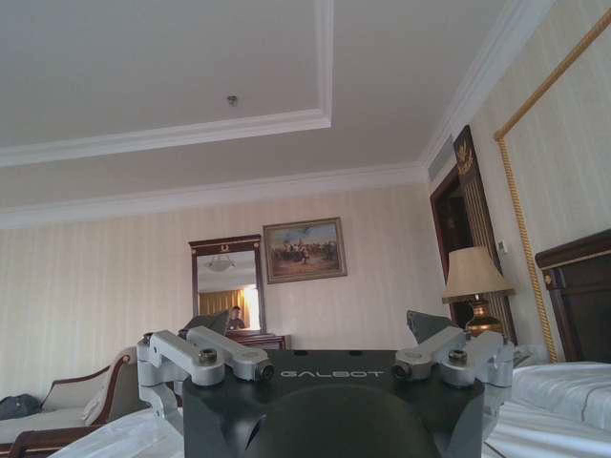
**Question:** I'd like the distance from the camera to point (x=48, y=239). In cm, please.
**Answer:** Measured from the camera, point (x=48, y=239) is 388.2 centimetres away.

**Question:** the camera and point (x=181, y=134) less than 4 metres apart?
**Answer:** yep

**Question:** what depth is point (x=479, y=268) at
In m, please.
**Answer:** The z-distance from the camera to point (x=479, y=268) is 2.241 metres.

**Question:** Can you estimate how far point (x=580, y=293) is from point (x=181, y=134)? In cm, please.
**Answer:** The straight-line distance between point (x=181, y=134) and point (x=580, y=293) is 278.0 centimetres.

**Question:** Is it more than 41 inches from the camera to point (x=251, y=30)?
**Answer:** yep

